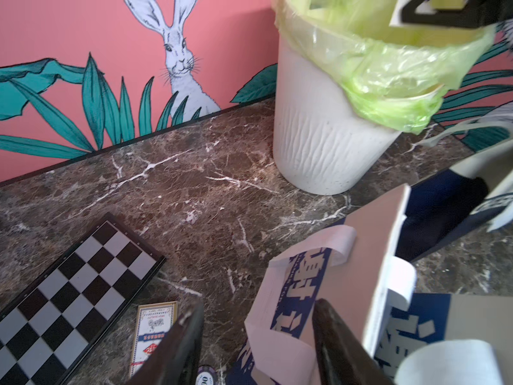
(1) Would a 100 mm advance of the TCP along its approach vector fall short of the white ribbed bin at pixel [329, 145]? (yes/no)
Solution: yes
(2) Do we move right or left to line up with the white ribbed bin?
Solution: Right, judging by the image.
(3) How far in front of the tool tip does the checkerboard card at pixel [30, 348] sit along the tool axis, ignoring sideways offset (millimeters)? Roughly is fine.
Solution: 110 mm along the approach axis.
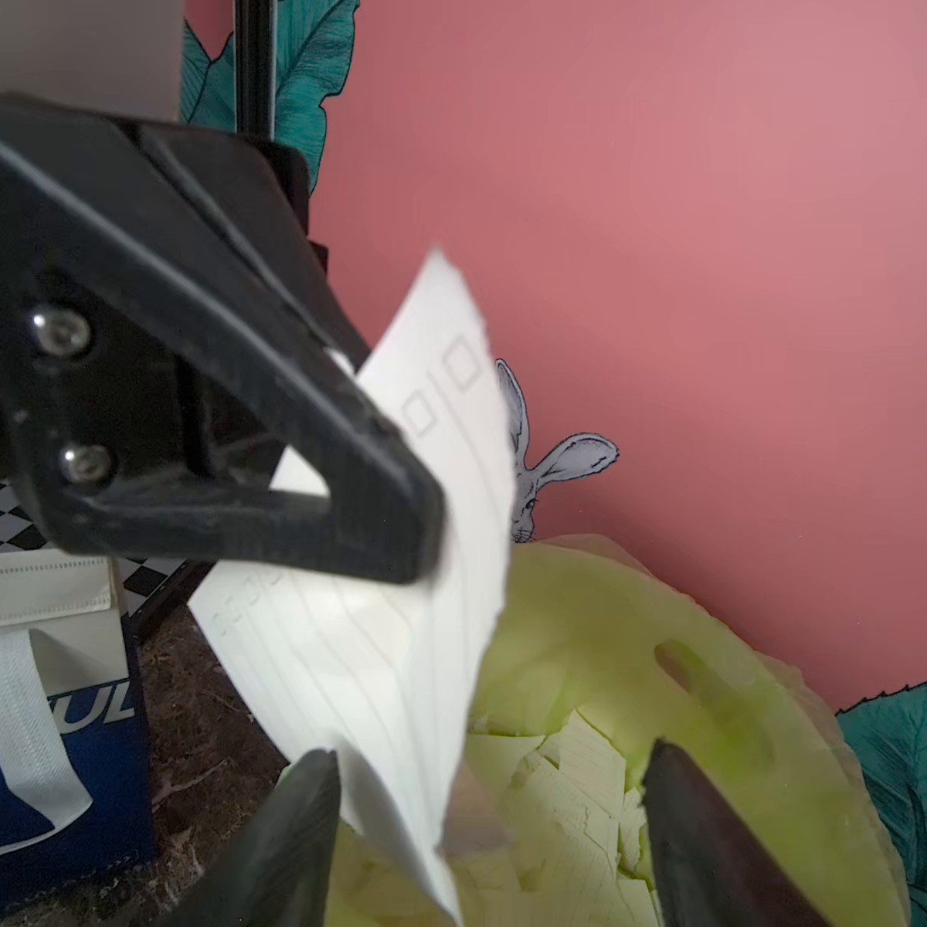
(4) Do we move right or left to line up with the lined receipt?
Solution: Left, judging by the image.
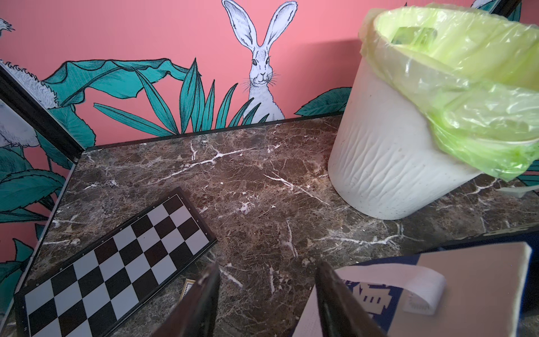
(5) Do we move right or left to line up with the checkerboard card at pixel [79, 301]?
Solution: Left, judging by the image.
